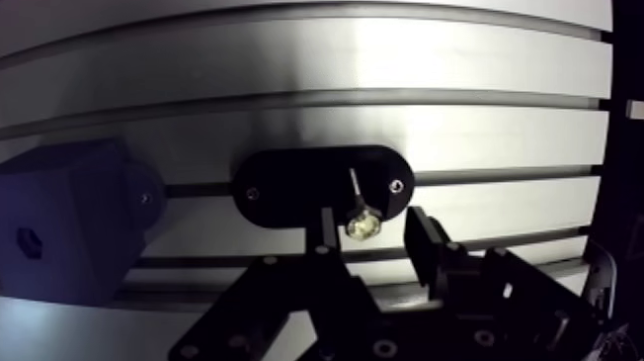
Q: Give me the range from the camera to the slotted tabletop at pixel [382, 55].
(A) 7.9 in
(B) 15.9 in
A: A
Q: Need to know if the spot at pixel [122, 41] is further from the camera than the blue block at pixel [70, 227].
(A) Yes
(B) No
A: A
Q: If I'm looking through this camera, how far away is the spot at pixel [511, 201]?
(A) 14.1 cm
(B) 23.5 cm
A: B
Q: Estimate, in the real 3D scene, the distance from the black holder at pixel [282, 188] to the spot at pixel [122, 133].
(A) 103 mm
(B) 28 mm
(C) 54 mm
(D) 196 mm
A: A
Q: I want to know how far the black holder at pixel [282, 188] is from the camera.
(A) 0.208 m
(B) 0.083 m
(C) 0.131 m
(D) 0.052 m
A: A
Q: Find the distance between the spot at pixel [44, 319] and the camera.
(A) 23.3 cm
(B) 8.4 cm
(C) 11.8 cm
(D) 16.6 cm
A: A
